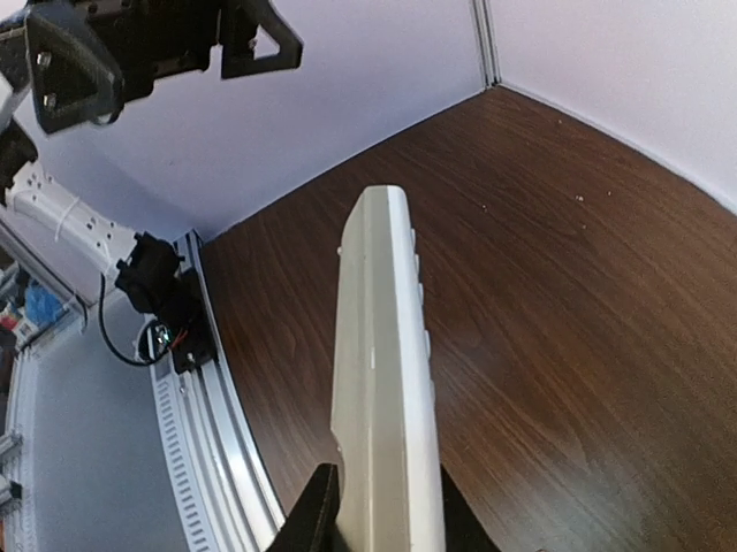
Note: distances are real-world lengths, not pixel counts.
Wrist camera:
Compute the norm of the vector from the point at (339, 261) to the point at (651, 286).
The segment joining the point at (339, 261) and the point at (651, 286) has a length of 16 in.
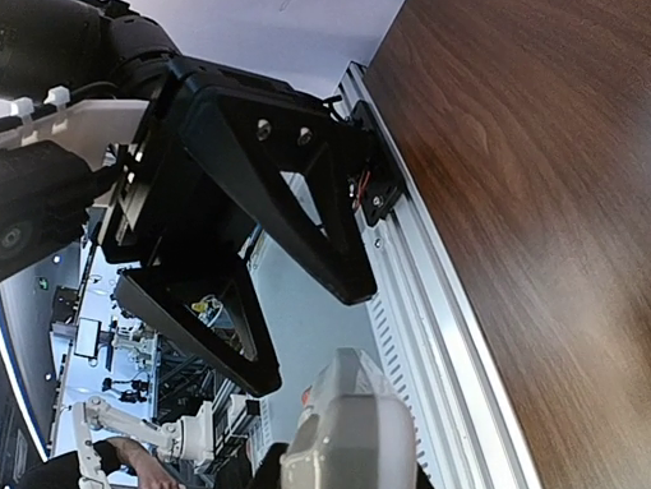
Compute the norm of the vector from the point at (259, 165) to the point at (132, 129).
The segment joining the point at (259, 165) and the point at (132, 129) has a length of 2 in.
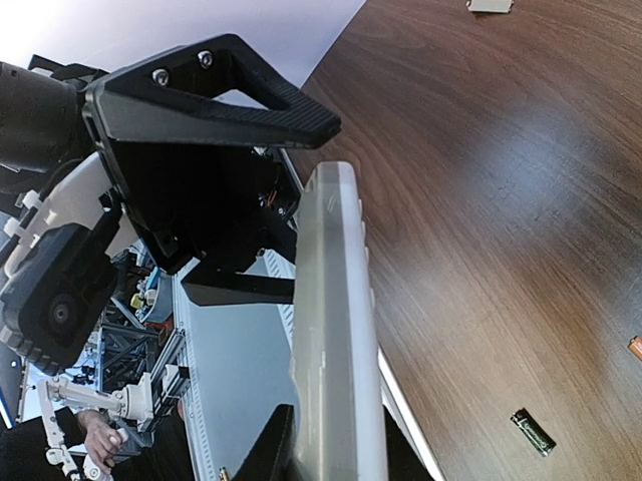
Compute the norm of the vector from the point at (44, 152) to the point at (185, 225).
The segment joining the point at (44, 152) and the point at (185, 225) has a length of 4 in.
